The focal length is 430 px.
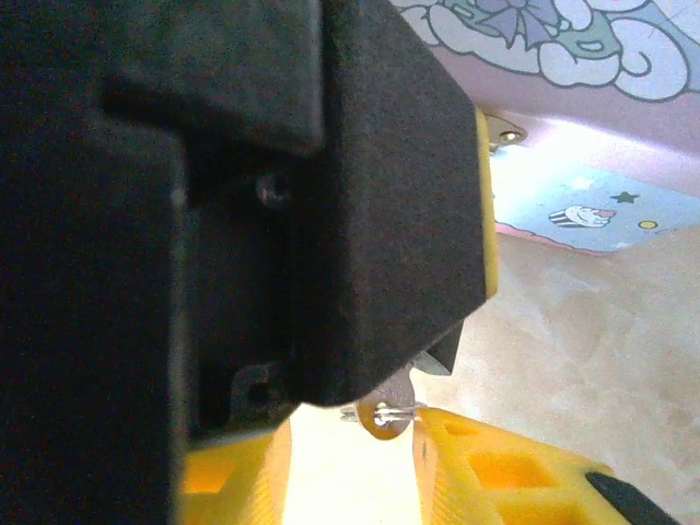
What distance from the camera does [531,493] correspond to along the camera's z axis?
0.195 feet

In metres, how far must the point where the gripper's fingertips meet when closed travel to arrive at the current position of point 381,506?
0.063

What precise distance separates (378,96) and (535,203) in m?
0.094

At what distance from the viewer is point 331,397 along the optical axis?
5.2 cm

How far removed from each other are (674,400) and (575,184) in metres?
0.100

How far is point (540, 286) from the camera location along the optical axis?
160 mm

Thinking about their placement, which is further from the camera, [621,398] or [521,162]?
[621,398]

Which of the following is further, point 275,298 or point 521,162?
point 521,162

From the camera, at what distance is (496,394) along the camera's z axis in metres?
0.150

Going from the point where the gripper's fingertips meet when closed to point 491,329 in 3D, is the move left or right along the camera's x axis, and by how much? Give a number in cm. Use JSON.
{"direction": "right", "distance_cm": 5.0}

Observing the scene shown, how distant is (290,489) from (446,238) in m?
0.109

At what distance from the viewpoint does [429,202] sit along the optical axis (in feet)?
0.210

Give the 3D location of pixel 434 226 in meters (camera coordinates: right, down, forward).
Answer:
(0.013, -0.006, 0.064)

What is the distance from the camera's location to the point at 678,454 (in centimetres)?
15.3

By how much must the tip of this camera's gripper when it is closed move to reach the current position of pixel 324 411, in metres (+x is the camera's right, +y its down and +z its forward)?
(-0.009, 0.013, 0.050)

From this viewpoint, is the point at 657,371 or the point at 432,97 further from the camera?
the point at 657,371

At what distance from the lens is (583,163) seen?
0.109 m

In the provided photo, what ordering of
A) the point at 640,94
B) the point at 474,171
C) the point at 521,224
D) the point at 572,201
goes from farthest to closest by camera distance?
the point at 521,224
the point at 572,201
the point at 640,94
the point at 474,171

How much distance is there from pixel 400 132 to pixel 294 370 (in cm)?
3.6

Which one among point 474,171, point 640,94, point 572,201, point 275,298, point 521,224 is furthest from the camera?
point 521,224

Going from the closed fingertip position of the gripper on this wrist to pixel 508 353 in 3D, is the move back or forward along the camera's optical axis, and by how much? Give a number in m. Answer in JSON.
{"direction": "forward", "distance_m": 0.061}

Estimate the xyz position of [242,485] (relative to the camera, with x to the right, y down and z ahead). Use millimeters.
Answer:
(-16, 32, 62)

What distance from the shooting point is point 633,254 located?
16.7 centimetres

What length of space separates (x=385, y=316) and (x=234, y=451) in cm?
3.7

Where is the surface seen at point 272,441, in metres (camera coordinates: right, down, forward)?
(-0.013, 0.030, 0.073)

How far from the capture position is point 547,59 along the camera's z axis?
0.096m

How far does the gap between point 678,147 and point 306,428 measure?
0.128 meters
